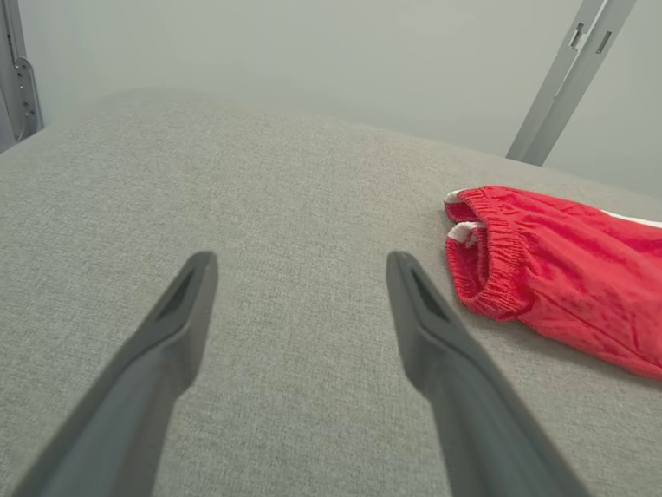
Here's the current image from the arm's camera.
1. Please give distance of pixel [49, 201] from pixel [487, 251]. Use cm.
29.8 centimetres
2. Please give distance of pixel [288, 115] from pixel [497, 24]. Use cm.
44.5 centimetres
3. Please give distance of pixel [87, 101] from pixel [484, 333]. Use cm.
88.8 centimetres
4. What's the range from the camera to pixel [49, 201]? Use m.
0.278 metres
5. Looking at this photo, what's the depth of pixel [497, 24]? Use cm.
70.1 centimetres
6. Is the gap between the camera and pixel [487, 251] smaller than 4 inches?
No
